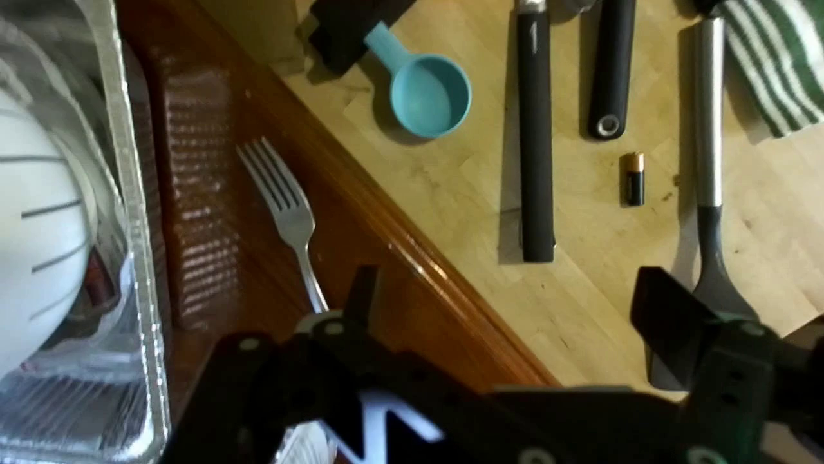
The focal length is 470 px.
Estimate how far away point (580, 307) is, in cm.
47.6
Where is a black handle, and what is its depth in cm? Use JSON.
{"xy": [616, 28], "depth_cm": 39.1}
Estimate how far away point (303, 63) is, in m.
0.452
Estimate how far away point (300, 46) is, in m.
0.447
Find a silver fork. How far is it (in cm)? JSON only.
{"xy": [275, 182], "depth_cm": 31.5}
